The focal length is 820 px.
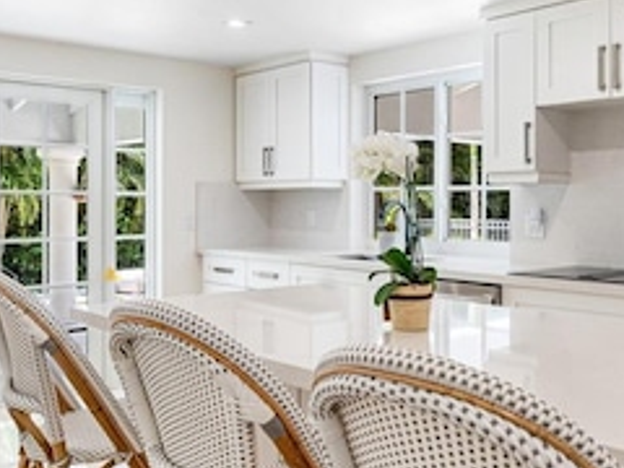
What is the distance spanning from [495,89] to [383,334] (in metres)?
2.33

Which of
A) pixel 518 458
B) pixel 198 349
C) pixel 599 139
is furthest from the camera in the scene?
pixel 599 139

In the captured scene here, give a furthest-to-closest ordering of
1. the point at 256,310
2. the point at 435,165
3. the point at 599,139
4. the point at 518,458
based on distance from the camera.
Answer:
the point at 435,165 → the point at 599,139 → the point at 256,310 → the point at 518,458

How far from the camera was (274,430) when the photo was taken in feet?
3.90

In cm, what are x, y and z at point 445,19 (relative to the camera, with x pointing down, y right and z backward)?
(-113, 70, -424)

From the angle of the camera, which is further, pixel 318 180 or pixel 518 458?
pixel 318 180

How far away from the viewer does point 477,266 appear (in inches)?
169

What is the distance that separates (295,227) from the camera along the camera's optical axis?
5.79m

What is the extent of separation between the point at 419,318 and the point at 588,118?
7.73 ft

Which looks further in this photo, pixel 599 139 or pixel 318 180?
pixel 318 180

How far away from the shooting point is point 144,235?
543 centimetres

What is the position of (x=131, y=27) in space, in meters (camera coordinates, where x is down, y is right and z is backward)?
(-1.13, -0.98, -4.44)

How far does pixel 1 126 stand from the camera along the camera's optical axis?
4.78 meters

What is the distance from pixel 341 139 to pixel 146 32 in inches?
55.8

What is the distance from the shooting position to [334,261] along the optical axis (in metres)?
4.64

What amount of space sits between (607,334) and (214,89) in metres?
4.18

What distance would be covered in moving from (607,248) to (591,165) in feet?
1.33

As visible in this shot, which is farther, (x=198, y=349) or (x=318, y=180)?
(x=318, y=180)

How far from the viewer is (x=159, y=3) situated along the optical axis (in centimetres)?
391

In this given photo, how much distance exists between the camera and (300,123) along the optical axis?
5191 mm

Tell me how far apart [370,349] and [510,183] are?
3.22 metres

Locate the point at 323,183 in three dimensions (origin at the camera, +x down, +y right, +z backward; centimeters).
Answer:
(-33, 8, -516)

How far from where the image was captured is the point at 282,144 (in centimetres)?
534
